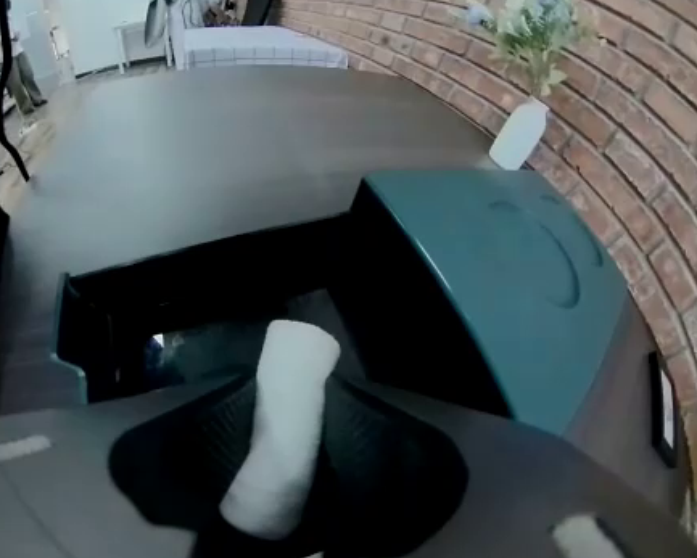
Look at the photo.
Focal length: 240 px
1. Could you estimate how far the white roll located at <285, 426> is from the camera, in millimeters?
91 mm
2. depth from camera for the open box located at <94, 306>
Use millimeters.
80 mm
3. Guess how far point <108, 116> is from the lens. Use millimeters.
194 mm
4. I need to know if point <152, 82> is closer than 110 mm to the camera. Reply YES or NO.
NO
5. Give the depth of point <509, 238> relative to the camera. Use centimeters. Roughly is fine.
13 cm
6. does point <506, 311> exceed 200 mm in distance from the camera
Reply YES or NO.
NO
